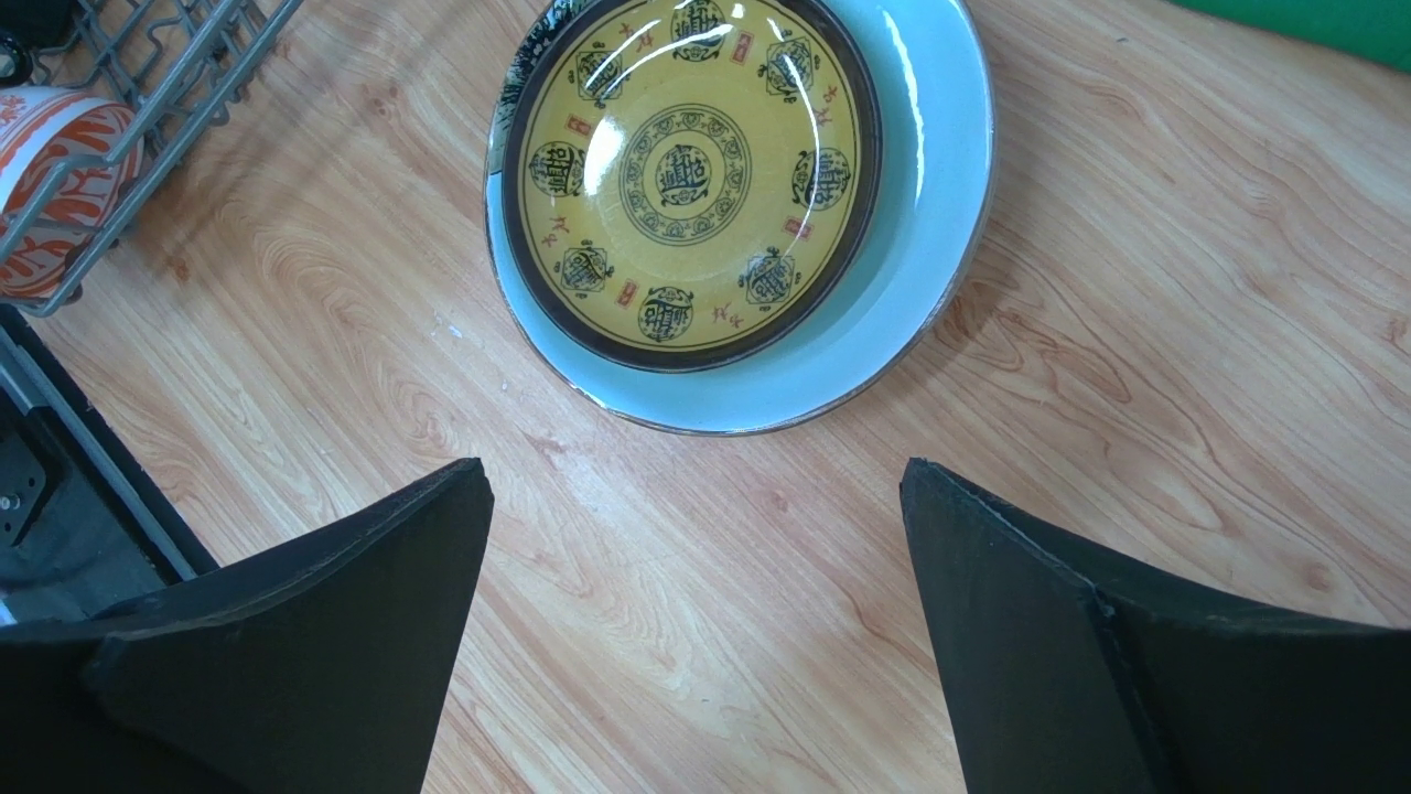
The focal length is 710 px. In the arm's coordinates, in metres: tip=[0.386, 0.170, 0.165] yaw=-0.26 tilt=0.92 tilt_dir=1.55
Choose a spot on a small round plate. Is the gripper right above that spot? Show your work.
Small round plate: pixel (692, 147)
Where the gripper would land: (807, 437)
Gap right in the picture ≈ -0.038 m
Gap up in the picture ≈ 0.113 m
Picture right, in the arm's axes = (cos(yaw), sin(yaw)) = (cos(-0.26), sin(-0.26)) = (0.966, -0.257)
Picture up, in the arm's axes = (-sin(yaw), cos(yaw)) = (0.257, 0.966)
Move = gap right * picture right + gap up * picture up = -0.038 * (0.966, -0.257) + 0.113 * (0.257, 0.966) = (-0.008, 0.119) m
Target = tip + move = (0.386, 0.170) + (-0.008, 0.119) = (0.378, 0.289) m
Length of the move = sqrt((-0.008)^2 + 0.119^2) = 0.119 m
Lined up (within 0.02 m)? 0.119 >= 0.02, so no
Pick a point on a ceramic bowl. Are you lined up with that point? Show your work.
Ceramic bowl: pixel (590, 169)
Where the gripper would land: (807, 437)
Gap right in the picture ≈ -0.083 m
Gap up in the picture ≈ 0.110 m
Picture right, in the arm's axes = (cos(yaw), sin(yaw)) = (cos(-0.26), sin(-0.26)) = (0.966, -0.257)
Picture up, in the arm's axes = (-sin(yaw), cos(yaw)) = (0.257, 0.966)
Move = gap right * picture right + gap up * picture up = -0.083 * (0.966, -0.257) + 0.110 * (0.257, 0.966) = (-0.052, 0.128) m
Target = tip + move = (0.386, 0.170) + (-0.052, 0.128) = (0.334, 0.298) m
Length of the move = sqrt((-0.052)^2 + 0.128^2) = 0.138 m
Lined up (within 0.02 m)? 0.138 >= 0.02, so no
